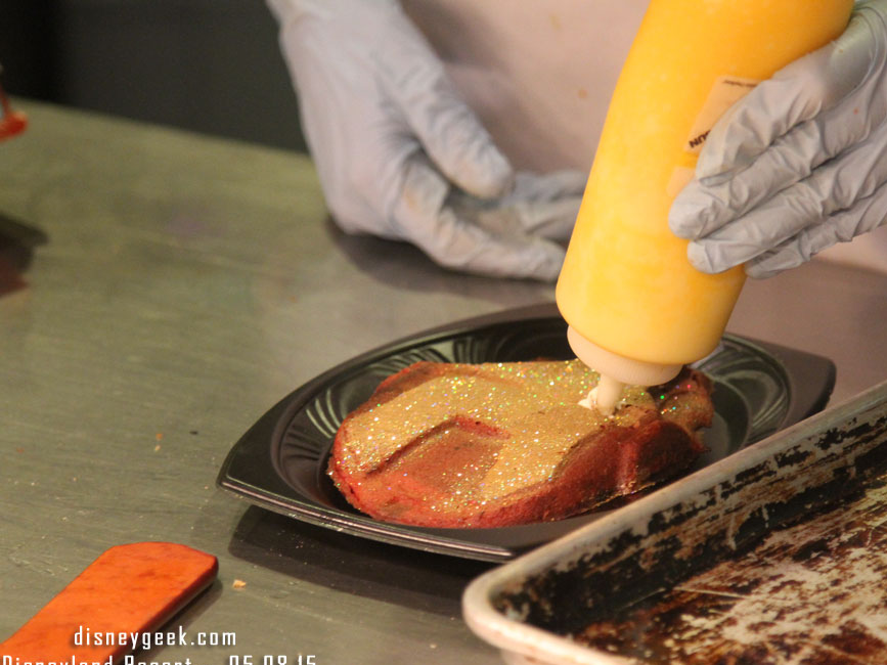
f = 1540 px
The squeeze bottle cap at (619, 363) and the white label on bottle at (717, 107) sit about 113 millimetres from each other.
